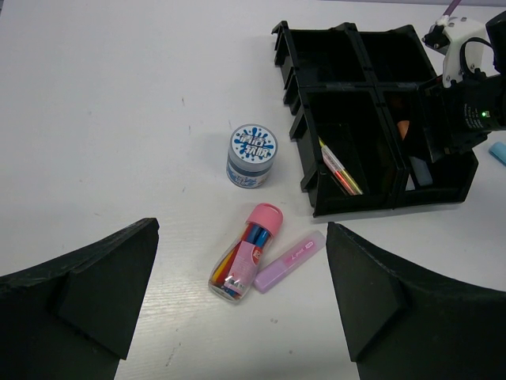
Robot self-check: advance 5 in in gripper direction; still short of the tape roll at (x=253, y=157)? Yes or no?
Yes

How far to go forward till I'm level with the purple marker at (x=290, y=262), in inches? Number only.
4.1

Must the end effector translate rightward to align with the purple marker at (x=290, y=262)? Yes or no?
Yes

